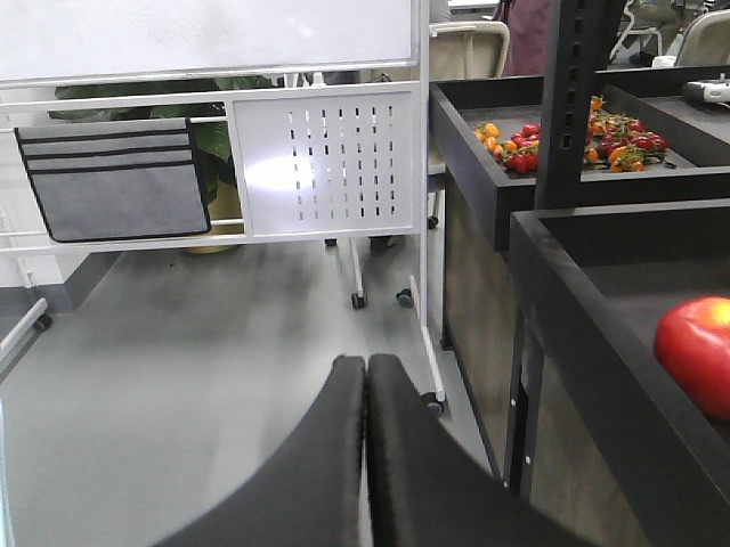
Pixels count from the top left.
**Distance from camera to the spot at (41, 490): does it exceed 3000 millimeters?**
no

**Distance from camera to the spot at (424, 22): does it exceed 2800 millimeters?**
no

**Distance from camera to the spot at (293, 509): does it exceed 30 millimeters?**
yes

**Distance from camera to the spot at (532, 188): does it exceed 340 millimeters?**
yes

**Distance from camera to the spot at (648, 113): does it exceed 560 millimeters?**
yes

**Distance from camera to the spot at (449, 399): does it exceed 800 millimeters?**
yes

